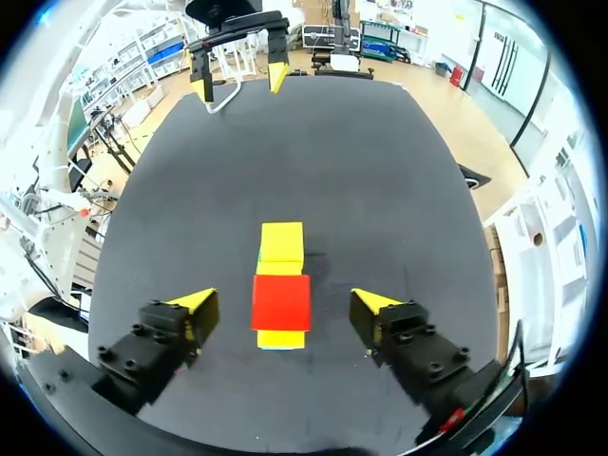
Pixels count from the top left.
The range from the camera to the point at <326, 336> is 0.18 m.
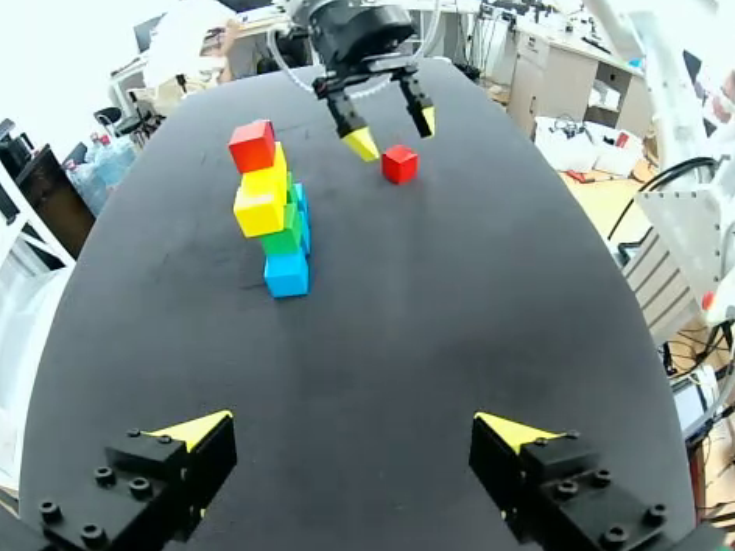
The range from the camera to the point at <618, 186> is 1.66 m.
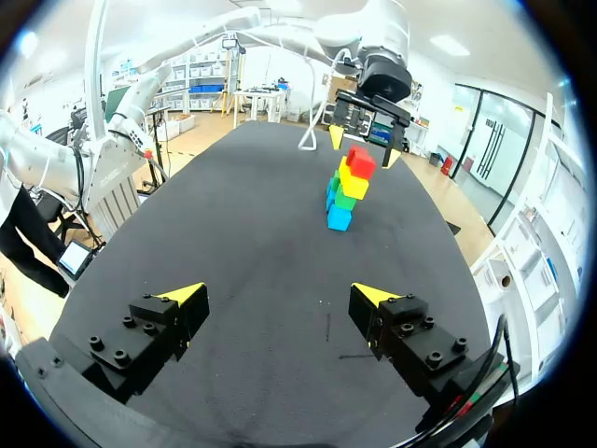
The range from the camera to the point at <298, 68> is 3.30 m.
